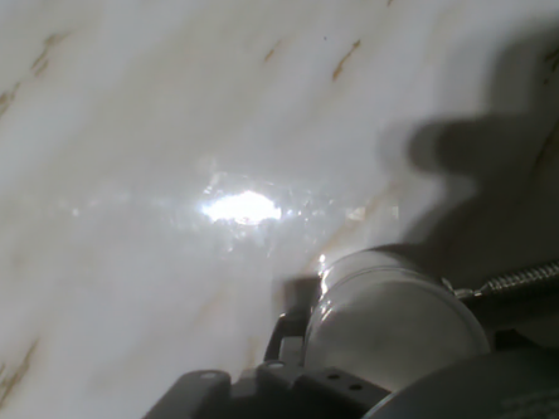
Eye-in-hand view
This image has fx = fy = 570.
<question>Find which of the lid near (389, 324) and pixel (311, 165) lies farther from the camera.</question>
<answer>Pixel (311, 165)</answer>
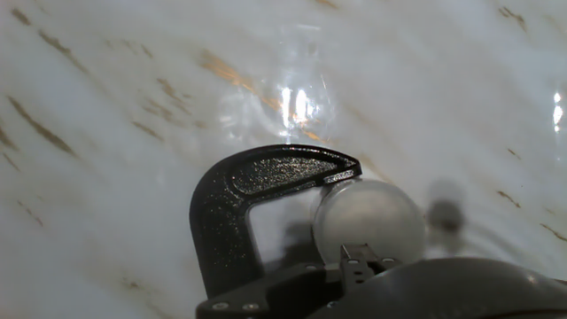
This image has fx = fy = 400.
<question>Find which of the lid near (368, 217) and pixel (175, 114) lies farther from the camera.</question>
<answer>Pixel (175, 114)</answer>
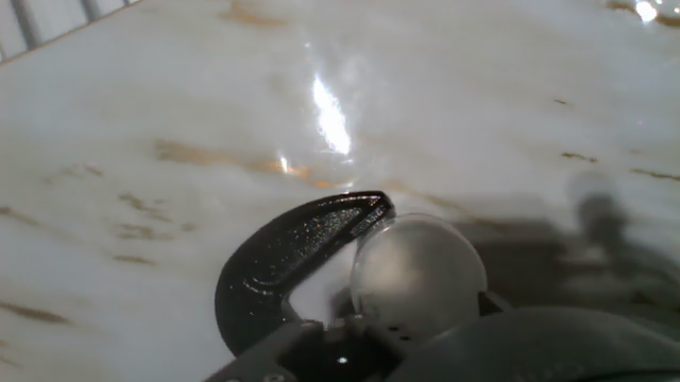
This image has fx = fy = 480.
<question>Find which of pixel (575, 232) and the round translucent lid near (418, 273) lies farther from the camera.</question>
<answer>Pixel (575, 232)</answer>
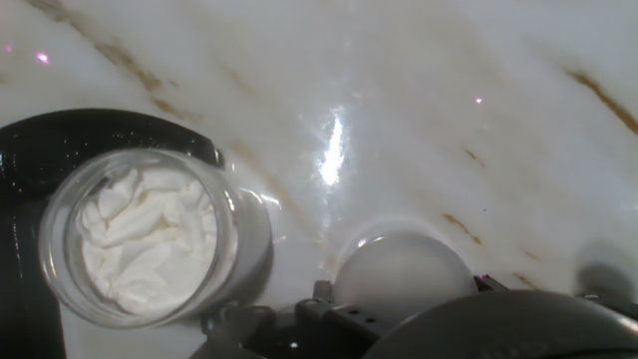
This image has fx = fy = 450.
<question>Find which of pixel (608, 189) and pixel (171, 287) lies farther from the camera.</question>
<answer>Pixel (608, 189)</answer>
